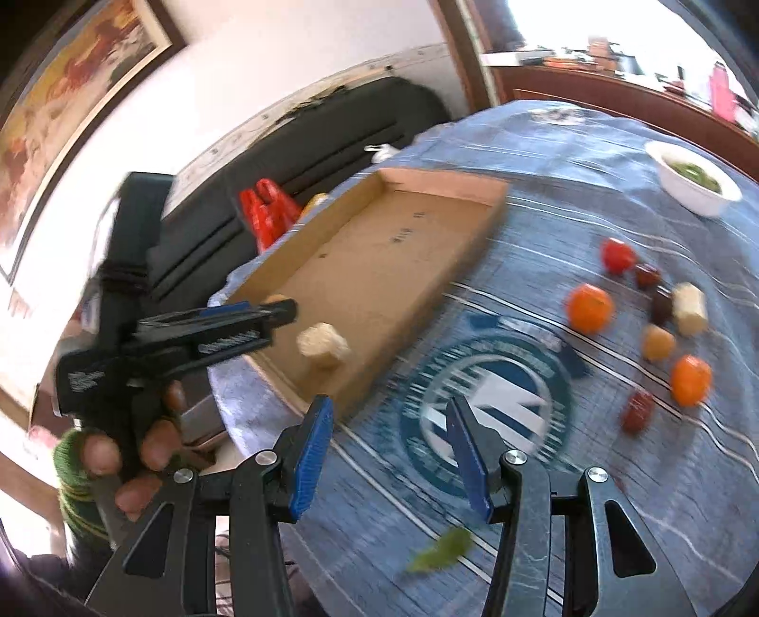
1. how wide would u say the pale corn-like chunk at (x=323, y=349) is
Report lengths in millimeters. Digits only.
34
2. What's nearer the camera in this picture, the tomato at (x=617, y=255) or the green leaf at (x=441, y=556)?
green leaf
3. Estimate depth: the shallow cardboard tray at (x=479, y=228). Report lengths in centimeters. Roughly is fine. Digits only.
24
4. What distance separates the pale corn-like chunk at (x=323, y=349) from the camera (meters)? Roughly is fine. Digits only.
0.22
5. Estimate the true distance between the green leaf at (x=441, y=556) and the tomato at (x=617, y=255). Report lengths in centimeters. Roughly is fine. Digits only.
25
